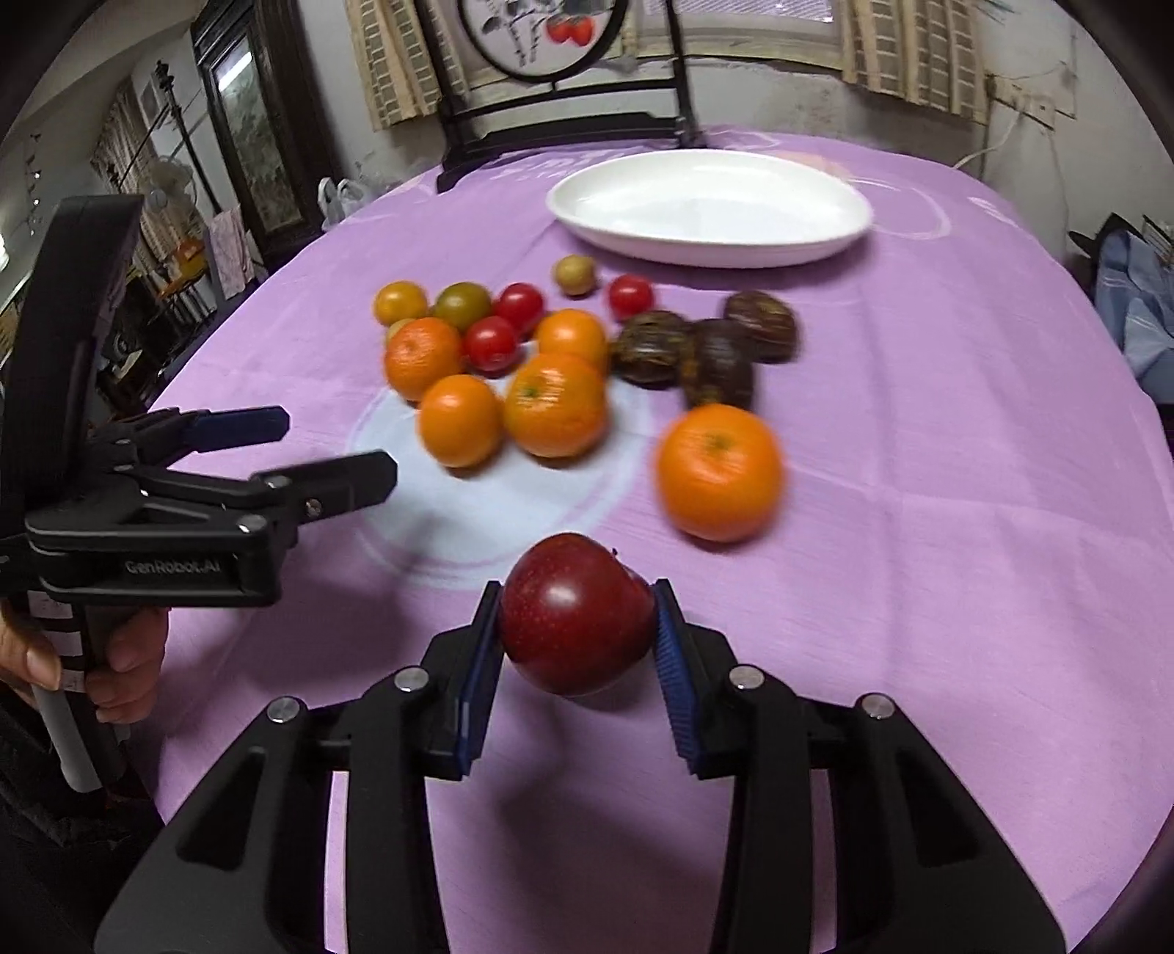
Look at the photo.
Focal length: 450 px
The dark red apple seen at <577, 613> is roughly 0.036 meters across.
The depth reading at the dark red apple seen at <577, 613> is 0.094 meters.
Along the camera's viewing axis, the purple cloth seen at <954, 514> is 0.132 meters out.
